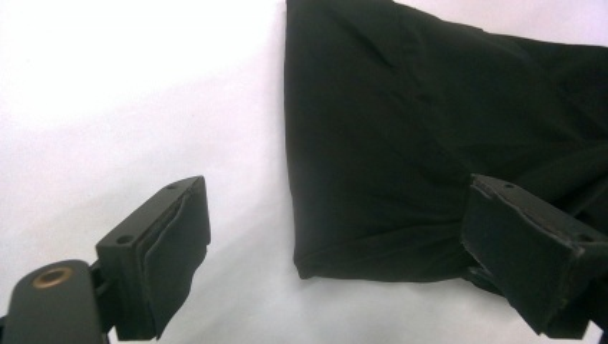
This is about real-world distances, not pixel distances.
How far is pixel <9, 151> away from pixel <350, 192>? 0.157 m
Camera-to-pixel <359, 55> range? 0.202 m
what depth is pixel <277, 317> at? 0.130 m
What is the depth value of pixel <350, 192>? 0.160 m
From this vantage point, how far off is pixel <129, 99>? 0.161 m
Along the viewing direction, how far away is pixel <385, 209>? 0.158 m
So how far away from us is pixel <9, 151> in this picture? 0.136 m
